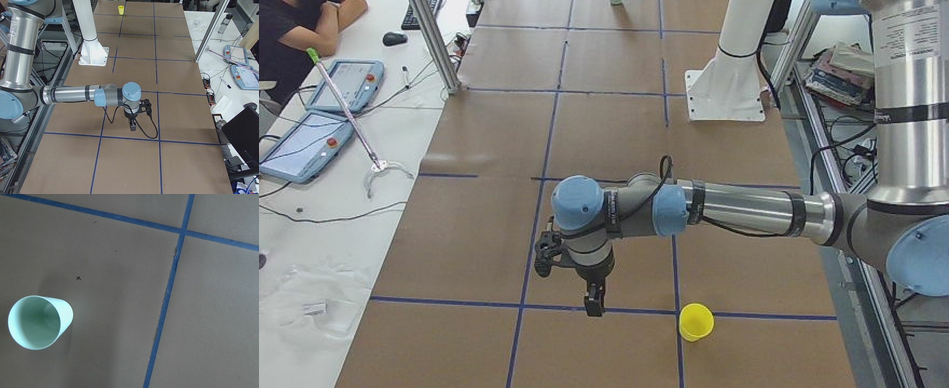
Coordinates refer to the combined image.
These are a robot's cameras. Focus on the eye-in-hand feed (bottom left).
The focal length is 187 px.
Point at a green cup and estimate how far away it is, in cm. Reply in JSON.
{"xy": [35, 322], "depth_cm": 31.8}
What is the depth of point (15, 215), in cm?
34.2
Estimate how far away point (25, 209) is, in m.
0.341
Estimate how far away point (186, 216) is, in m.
0.333
